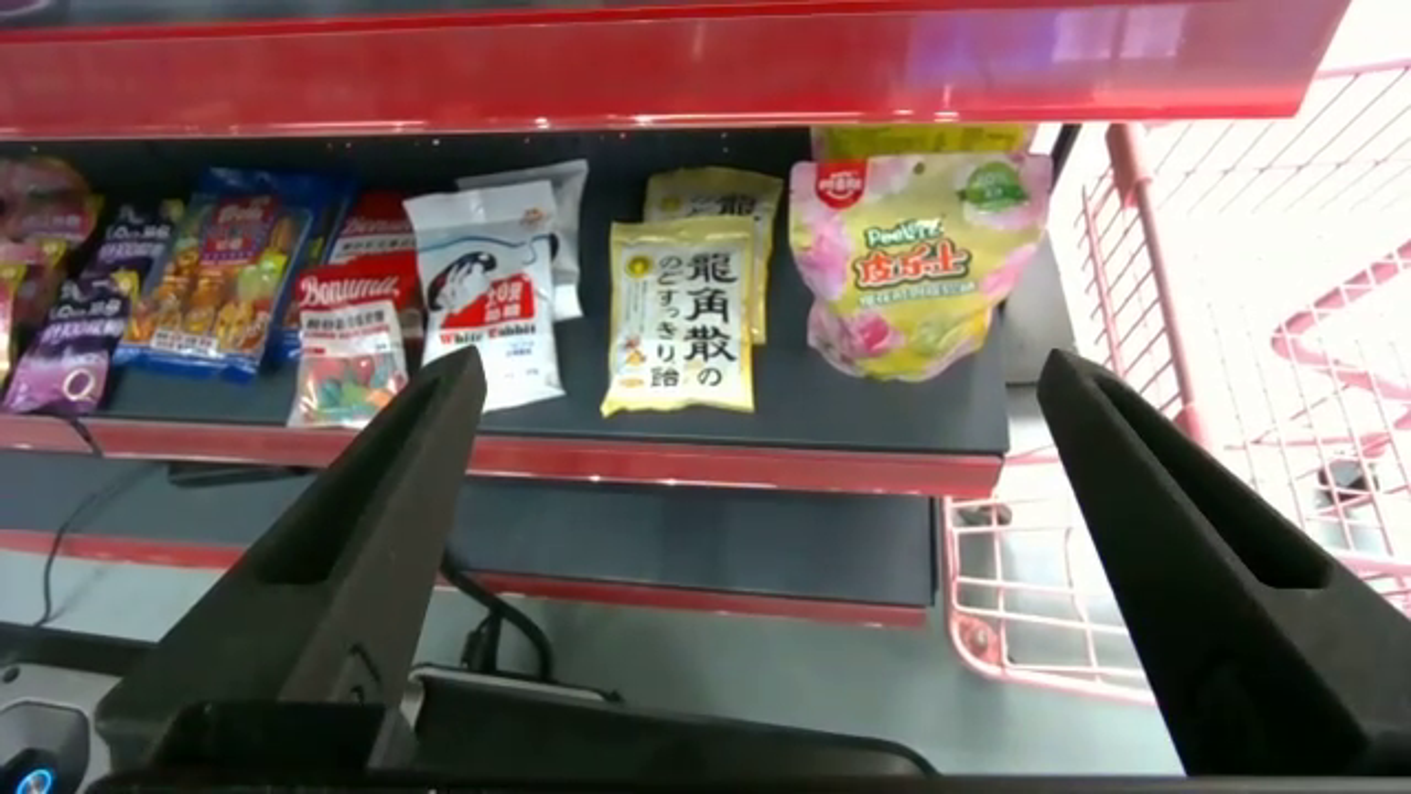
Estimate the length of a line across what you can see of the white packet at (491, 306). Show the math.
Real size ≈ 20.5 cm
Edge pixels: (478, 190), (503, 407)
Apparent size = √((503 − 478)² + (407 − 190)²) = 218 px
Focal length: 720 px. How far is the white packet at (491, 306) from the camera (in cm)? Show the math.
Distance from the camera = focal length × real size ÷ apparent size = 720 × 20.5 ÷ 218 = 67.7 cm
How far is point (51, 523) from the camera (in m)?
1.107
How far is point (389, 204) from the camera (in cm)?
75.1
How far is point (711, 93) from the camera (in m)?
0.237
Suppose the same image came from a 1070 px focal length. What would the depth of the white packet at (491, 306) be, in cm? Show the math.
Distance from the camera = focal length × real size ÷ apparent size = 1070 × 20.5 ÷ 218 = 100.6 cm
